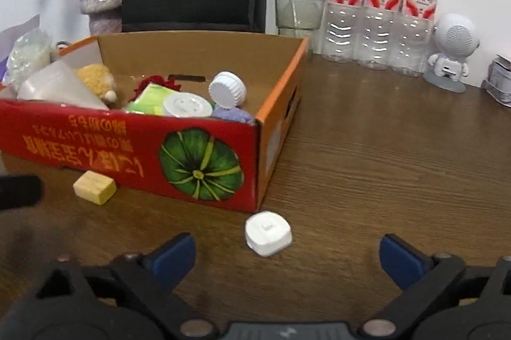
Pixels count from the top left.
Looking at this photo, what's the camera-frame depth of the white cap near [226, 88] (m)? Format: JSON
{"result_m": 0.31}

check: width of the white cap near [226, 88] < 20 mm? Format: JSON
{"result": false}

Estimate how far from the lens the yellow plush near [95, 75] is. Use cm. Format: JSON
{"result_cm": 30}

